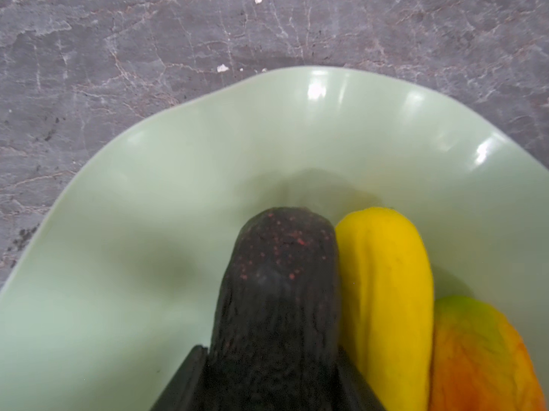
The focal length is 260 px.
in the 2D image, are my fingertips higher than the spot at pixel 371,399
yes
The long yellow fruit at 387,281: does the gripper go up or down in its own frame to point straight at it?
up
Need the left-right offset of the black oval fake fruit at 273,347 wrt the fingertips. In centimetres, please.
right 0.2 cm
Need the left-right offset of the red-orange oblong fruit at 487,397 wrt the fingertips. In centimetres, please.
right 7.4 cm
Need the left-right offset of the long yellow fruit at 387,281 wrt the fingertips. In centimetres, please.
right 4.2 cm
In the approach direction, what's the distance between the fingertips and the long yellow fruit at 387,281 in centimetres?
0.8 cm
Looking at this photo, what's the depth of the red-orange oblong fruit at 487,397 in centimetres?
8.5 cm
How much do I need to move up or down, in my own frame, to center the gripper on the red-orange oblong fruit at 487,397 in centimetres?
down 0.3 cm
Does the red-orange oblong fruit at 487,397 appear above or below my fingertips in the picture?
below
